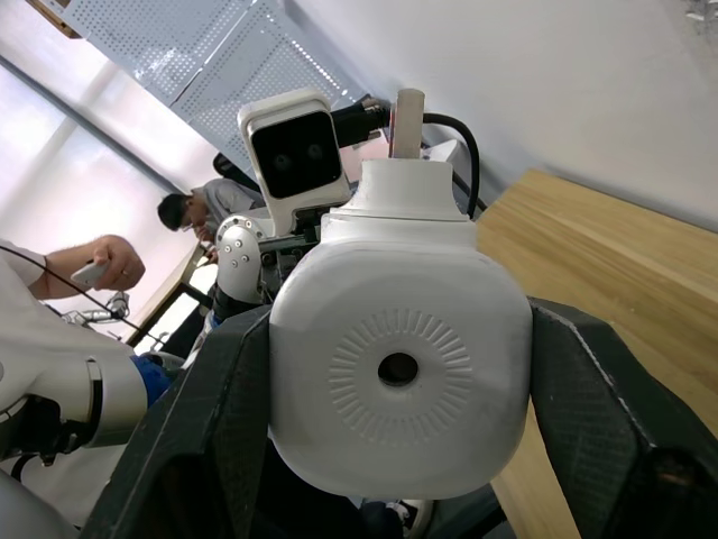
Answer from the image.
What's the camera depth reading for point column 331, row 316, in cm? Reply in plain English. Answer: Maybe 8.8 cm.
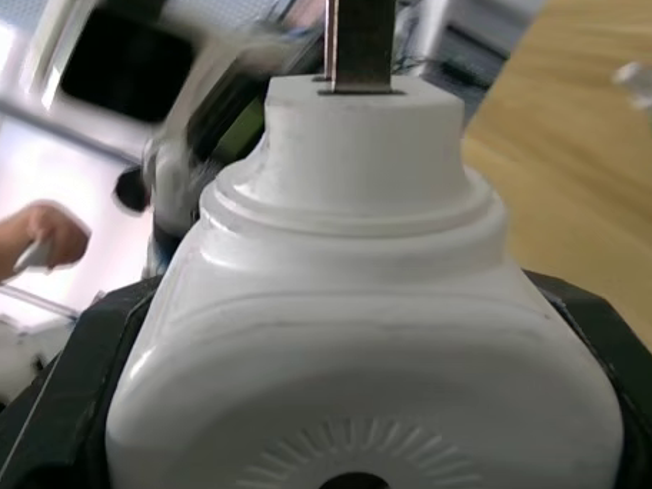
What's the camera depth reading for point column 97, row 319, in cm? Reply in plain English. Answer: Maybe 7.1 cm.
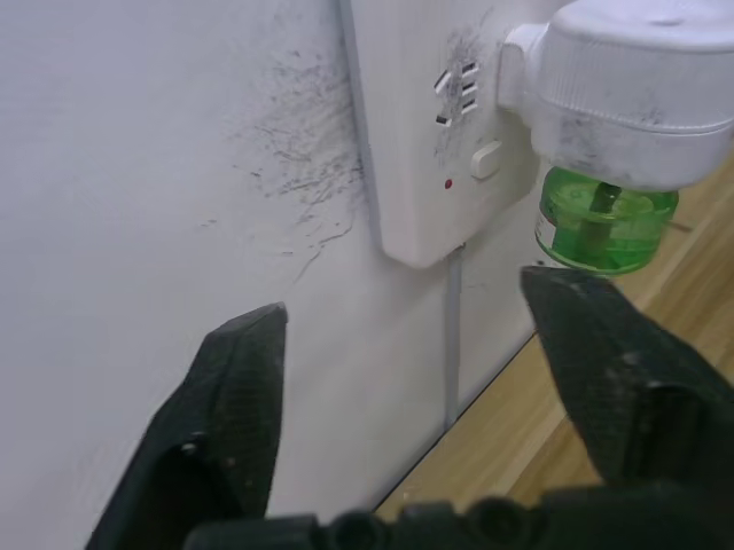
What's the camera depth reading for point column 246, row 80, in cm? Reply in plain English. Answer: Maybe 13.2 cm.
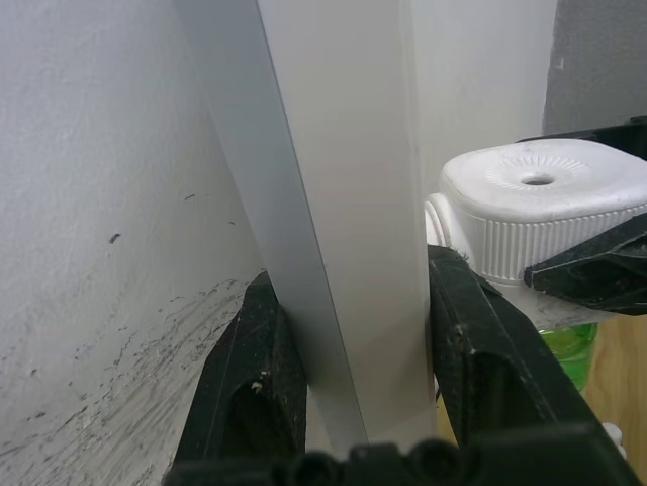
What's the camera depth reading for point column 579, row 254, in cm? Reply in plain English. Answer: Maybe 9.8 cm.
